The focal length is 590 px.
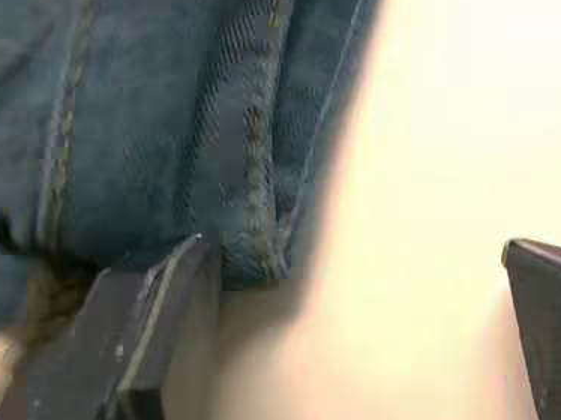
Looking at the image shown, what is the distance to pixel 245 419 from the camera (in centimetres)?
10.0

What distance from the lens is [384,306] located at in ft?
0.350

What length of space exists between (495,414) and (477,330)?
0.049 ft

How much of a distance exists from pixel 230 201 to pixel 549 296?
51 millimetres

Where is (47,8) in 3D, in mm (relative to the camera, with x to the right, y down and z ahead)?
(-47, -40, 123)

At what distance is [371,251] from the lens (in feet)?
0.367

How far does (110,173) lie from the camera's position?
0.300 feet

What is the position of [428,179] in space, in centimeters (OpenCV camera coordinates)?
(3.0, -0.6, 11.8)

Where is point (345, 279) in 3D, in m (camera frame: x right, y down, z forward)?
(0.012, 0.013, 0.110)

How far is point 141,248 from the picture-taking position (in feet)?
0.305

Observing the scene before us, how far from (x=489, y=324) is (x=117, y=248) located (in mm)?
65

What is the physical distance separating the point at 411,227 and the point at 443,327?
0.068 ft

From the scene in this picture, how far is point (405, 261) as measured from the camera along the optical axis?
110mm

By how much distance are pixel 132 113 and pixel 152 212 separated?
0.052 feet

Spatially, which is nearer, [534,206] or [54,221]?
[54,221]

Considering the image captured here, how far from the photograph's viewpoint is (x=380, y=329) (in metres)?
0.105

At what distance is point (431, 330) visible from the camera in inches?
4.08

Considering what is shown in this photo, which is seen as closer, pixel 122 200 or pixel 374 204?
pixel 122 200

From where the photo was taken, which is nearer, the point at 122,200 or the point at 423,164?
the point at 122,200

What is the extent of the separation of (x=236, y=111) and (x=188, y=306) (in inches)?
1.74

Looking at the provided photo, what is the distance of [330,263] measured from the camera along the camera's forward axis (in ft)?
0.366
